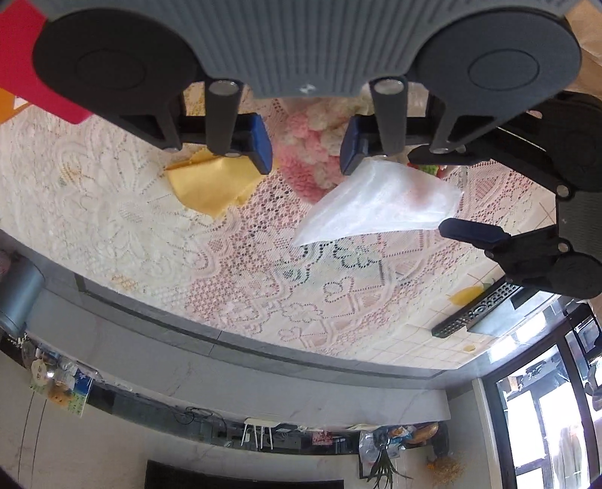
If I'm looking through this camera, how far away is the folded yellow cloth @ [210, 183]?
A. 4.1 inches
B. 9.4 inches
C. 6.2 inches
B.
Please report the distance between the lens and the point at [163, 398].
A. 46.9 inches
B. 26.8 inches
A.
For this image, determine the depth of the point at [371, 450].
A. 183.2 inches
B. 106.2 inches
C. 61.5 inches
C.
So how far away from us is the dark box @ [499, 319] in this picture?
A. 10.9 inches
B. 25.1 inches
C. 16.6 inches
C.
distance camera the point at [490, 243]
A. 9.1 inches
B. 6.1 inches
B.
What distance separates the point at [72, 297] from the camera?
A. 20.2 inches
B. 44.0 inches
B.
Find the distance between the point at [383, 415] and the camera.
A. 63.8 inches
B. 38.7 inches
A.
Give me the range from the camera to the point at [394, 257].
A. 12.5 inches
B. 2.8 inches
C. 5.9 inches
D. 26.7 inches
A.
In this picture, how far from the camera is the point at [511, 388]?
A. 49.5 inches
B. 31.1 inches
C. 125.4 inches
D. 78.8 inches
D.
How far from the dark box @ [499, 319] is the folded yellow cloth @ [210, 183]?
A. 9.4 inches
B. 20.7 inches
B.
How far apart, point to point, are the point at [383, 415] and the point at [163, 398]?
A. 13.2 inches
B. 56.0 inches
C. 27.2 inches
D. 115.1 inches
B.
